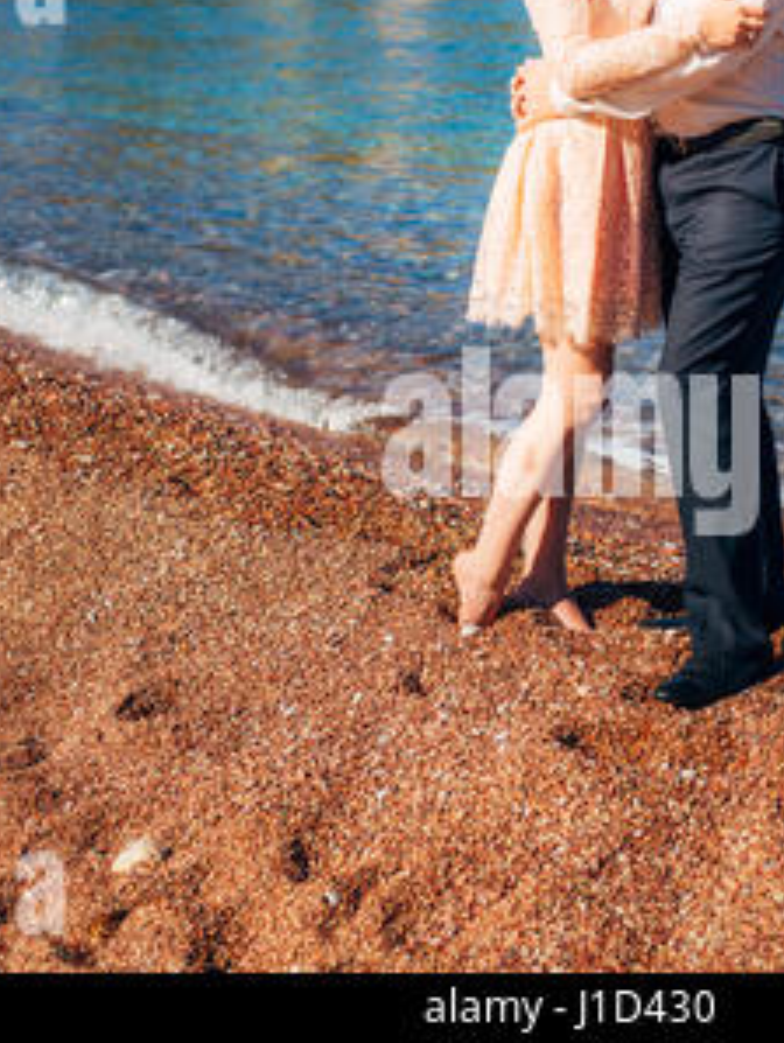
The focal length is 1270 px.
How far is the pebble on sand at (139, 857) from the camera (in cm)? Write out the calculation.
Edge pixels: (110, 869), (162, 848)
Actual span ~ 14.0 cm
Span in pixels = sqrt((162 - 110)**2 + (869 - 848)**2) = 56 px
Distance = focal length * actual span / span in pixels = 1270 * 14.0 / 56 = 317.5 cm
